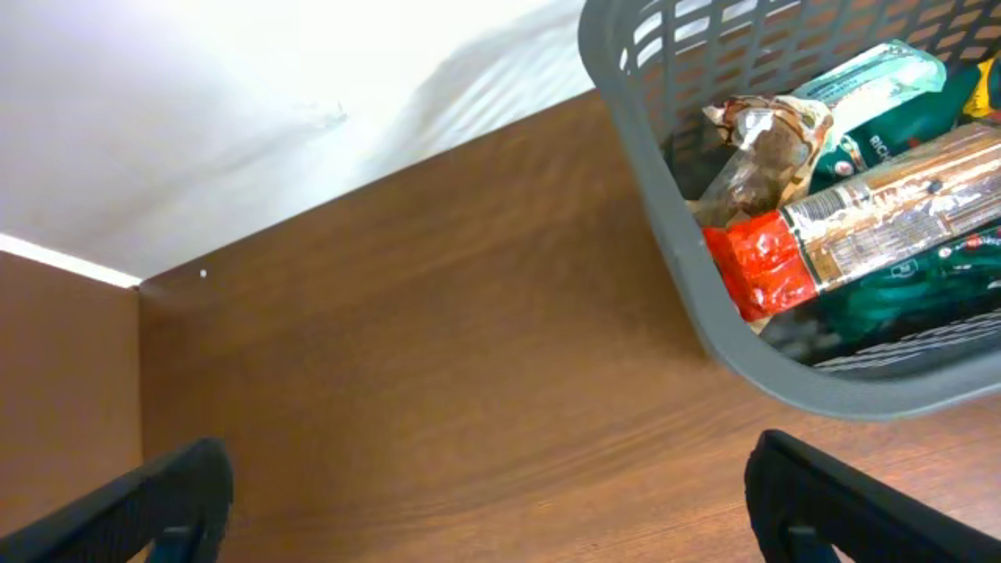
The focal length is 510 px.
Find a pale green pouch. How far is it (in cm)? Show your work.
Position in the image: (895, 71)
Edges: (855, 56), (884, 110)
Span in pixels = sqrt((884 - 855)^2 + (110 - 56)^2) = 61 px
Physical span ≈ 5.4 cm
Depth = focal length * physical span / span in pixels = 510 * 5.4 / 61 = 45.1 cm
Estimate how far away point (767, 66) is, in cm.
42.0
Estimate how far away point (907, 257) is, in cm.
38.7
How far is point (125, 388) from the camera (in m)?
0.649
